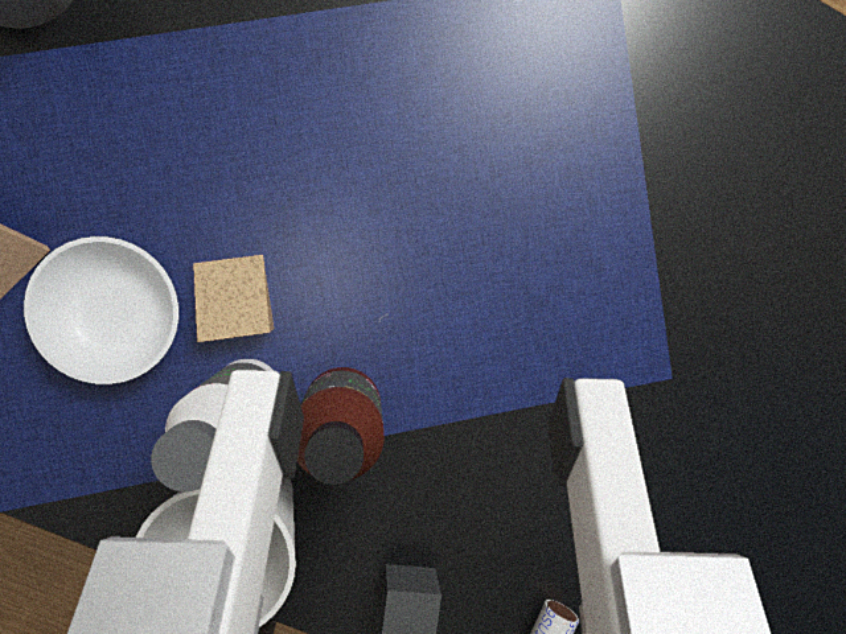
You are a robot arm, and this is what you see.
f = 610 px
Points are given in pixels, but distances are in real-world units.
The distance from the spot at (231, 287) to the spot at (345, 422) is 0.14 m.
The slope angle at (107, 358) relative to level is 46°.
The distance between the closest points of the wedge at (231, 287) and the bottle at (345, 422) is 0.04 m.
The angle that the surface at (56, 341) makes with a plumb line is 34°.
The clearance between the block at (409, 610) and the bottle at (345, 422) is 0.09 m.
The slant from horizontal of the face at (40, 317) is 61°.
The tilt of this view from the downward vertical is 7°.
